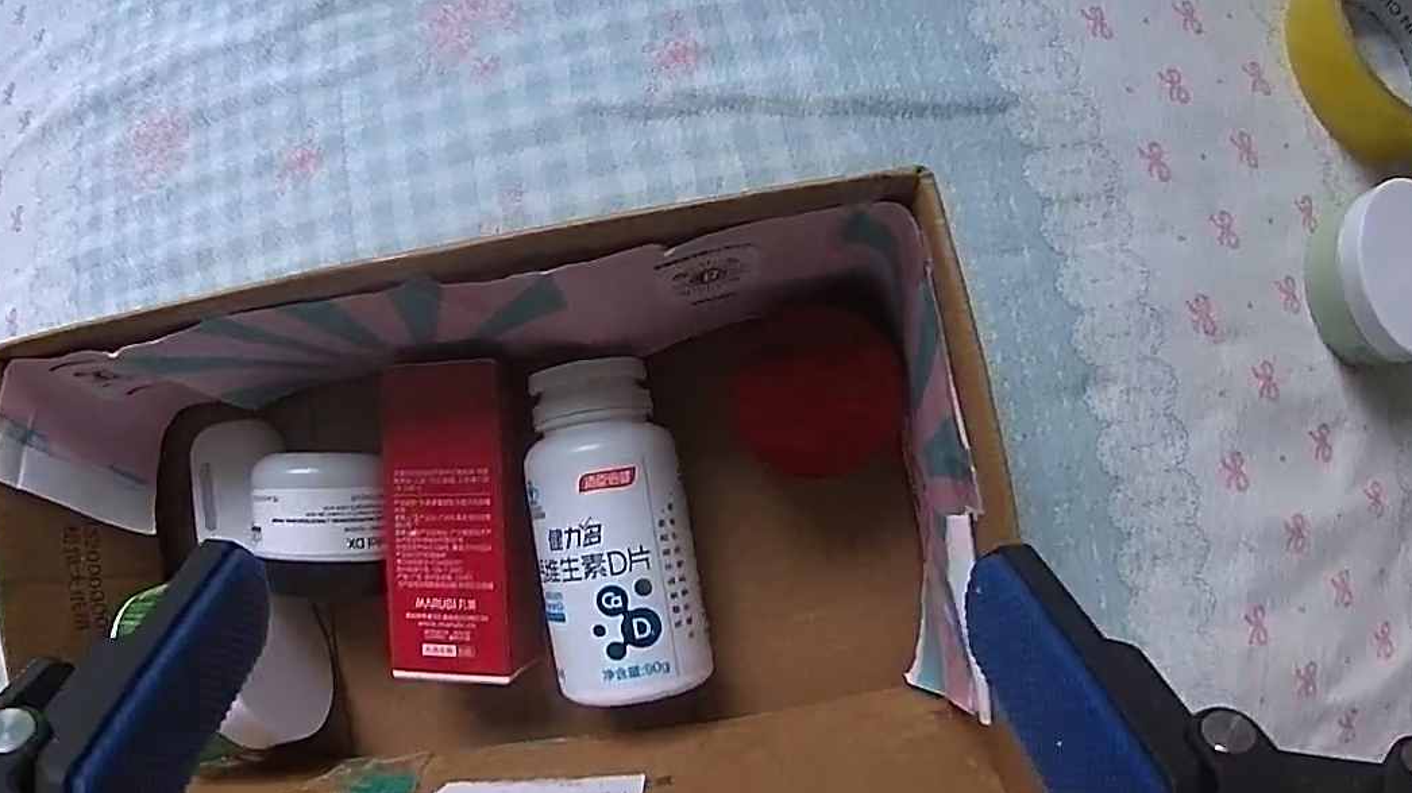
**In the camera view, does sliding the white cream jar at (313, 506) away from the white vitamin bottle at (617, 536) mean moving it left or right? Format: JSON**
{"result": "left"}

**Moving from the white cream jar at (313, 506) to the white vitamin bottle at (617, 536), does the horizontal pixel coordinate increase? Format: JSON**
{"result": "yes"}

